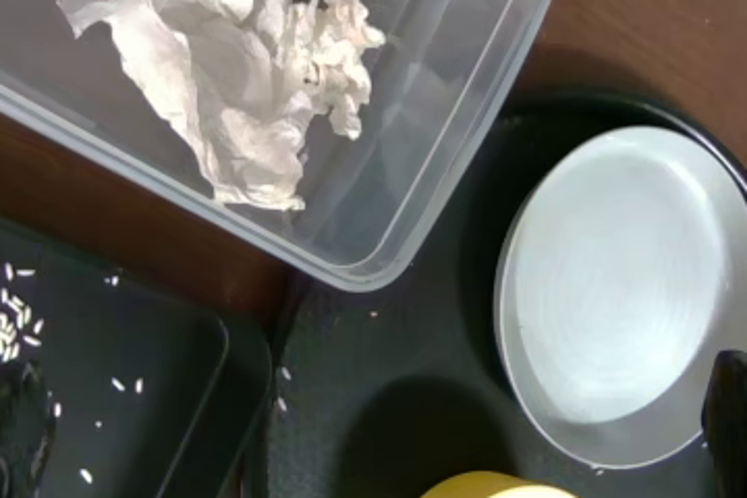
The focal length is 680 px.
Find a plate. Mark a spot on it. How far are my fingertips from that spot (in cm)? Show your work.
Where the fingertips would meet: at (377, 391), depth ≈ 9.5 cm
Plate: at (627, 268), depth ≈ 38.9 cm
Ahead = object depth - fingertip depth = 38.9 - 9.5 = 29.4 cm
Right of the fingertips ≈ 14.2 cm
Down from the fingertips ≈ 3.3 cm
Total distance = √(ahead² + right² + down²) = √(29.4² + 14.2² + 3.3²) = 32.8 cm
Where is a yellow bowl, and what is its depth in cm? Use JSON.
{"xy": [503, 494], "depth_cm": 30.1}
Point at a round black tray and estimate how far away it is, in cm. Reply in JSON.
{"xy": [397, 418], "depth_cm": 33.1}
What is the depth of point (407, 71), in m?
0.327
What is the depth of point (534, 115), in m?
0.363
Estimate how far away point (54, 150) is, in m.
0.272
